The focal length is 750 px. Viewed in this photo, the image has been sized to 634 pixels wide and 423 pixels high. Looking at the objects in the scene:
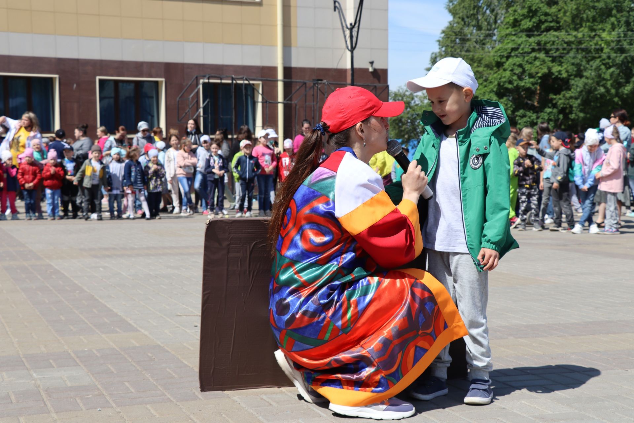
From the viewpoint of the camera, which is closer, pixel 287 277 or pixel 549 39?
pixel 287 277

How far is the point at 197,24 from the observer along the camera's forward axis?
86.8 ft

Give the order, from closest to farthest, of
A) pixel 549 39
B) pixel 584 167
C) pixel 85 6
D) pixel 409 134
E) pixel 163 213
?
pixel 584 167, pixel 163 213, pixel 85 6, pixel 549 39, pixel 409 134

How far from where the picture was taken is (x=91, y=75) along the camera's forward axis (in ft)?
82.7

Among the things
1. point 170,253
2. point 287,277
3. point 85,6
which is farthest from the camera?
point 85,6

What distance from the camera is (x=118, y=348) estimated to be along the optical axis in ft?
17.6

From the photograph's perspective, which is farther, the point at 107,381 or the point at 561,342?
the point at 561,342

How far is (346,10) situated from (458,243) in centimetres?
2535

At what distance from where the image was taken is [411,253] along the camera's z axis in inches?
150

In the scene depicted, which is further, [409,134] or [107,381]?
[409,134]

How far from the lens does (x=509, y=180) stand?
152 inches

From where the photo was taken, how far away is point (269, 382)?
440cm

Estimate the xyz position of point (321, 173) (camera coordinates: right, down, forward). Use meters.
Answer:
(0.02, -0.20, 3.88)

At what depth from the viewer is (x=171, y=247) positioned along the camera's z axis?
37.8 ft

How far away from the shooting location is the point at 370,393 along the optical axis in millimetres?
3781

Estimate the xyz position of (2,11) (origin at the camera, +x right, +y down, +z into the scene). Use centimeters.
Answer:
(-1006, -640, 2384)

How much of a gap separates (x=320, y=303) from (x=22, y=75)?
23257mm

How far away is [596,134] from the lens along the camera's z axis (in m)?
14.1

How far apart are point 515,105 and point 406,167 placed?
158ft

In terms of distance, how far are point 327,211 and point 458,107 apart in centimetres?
96

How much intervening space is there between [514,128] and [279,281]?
13946 millimetres

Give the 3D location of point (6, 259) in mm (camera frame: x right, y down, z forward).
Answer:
(-4183, 643, 10047)

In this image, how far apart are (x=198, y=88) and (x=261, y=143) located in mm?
9003
